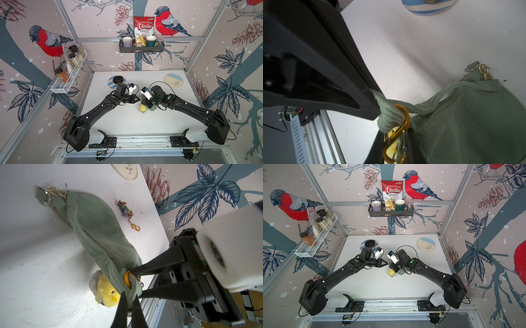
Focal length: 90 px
gripper advance to level with the yellow chick plush at column 108, row 294 (cm)	3
the yellow chick plush at column 108, row 294 L-R distance from jaws (cm)	left by 3
